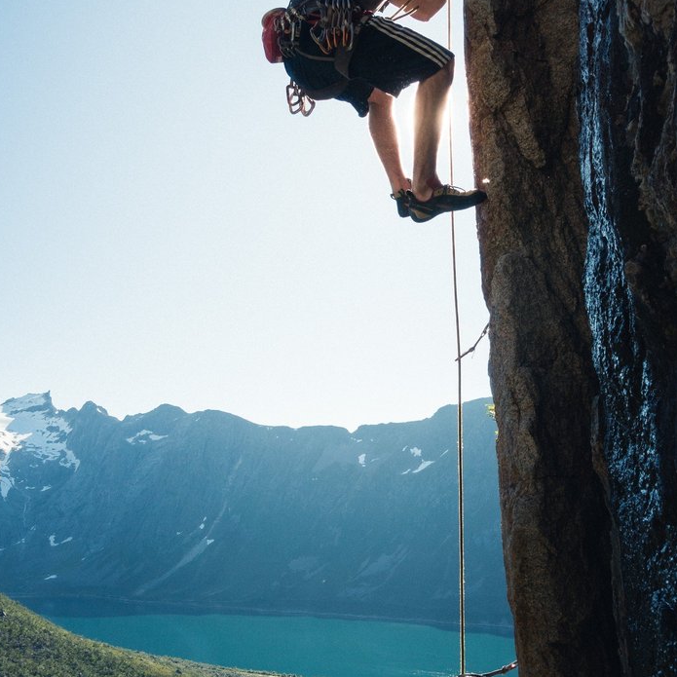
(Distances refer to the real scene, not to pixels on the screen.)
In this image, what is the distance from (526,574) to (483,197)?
2.94 metres

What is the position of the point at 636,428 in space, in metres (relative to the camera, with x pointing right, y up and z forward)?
(1.57, -0.47, 3.56)

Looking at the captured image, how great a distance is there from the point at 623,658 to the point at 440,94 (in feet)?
13.6

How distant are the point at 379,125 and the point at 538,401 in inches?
106

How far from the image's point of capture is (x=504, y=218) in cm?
555

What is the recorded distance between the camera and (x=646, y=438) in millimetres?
3432

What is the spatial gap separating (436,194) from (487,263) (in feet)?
2.42

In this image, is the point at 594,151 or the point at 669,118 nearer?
the point at 669,118

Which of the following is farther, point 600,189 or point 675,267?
point 600,189

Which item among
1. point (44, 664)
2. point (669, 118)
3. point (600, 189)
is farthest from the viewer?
point (44, 664)

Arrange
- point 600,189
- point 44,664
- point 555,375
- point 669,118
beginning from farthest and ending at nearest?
point 44,664 → point 555,375 → point 600,189 → point 669,118

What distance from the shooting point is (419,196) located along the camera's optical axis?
18.2 feet

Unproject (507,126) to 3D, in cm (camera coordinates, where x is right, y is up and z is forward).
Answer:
(141, 177, 564)

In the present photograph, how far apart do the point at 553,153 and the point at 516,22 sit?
3.96 feet

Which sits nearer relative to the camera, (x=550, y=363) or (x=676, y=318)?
(x=676, y=318)

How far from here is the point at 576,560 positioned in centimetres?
448

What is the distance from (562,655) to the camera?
172 inches

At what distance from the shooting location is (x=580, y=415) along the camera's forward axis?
478cm

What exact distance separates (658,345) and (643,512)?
901 millimetres

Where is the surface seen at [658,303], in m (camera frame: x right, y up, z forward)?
(1.54, 0.17, 3.25)

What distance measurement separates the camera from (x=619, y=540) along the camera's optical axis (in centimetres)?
400

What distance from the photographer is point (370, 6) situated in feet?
17.2

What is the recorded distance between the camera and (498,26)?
574 centimetres
